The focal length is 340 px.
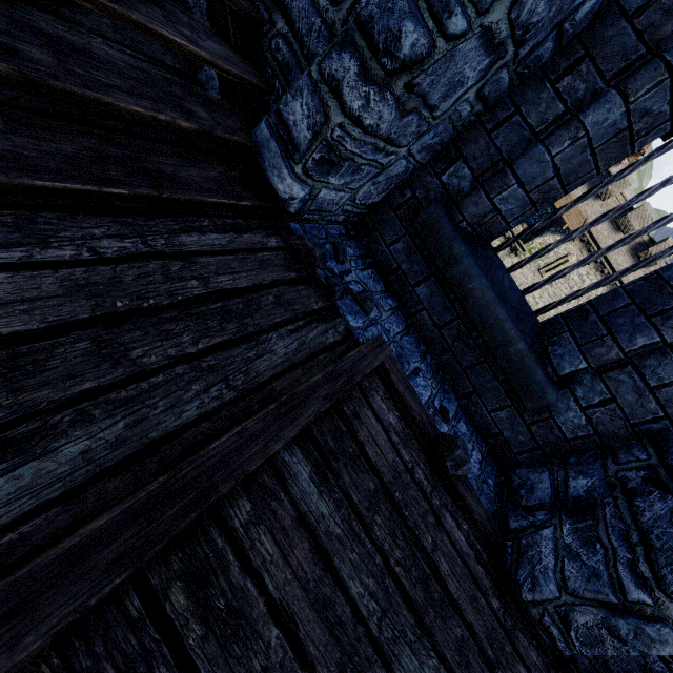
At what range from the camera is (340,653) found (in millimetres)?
1243

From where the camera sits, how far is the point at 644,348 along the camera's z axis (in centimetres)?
242

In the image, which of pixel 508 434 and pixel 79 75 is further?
pixel 508 434

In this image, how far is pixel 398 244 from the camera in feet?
10.4

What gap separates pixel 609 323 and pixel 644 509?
1.31 meters

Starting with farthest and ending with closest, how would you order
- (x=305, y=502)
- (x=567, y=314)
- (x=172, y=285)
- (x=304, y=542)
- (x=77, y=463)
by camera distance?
(x=567, y=314) > (x=172, y=285) > (x=305, y=502) > (x=304, y=542) > (x=77, y=463)

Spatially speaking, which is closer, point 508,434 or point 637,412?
point 637,412

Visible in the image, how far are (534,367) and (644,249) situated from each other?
3194 centimetres

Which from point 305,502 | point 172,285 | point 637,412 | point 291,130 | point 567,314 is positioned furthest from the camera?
point 567,314

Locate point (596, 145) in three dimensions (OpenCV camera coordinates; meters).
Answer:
(1.85, -1.35, 2.39)

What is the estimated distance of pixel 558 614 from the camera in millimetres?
1993

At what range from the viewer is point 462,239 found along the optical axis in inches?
109

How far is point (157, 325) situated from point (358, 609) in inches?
56.8

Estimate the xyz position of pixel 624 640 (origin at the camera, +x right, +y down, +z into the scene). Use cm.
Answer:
(158, 167, 185)

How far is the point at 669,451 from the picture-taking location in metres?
2.36

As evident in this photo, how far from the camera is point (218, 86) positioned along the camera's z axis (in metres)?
2.50

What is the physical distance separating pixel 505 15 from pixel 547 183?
4.36 feet

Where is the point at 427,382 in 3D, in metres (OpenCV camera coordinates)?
(0.80, 0.40, 2.97)

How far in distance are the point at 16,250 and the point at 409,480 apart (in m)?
2.12

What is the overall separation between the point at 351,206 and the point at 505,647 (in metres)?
3.16

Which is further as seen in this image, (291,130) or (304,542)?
(291,130)

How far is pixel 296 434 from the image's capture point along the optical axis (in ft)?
5.12

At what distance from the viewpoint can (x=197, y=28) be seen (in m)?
1.91
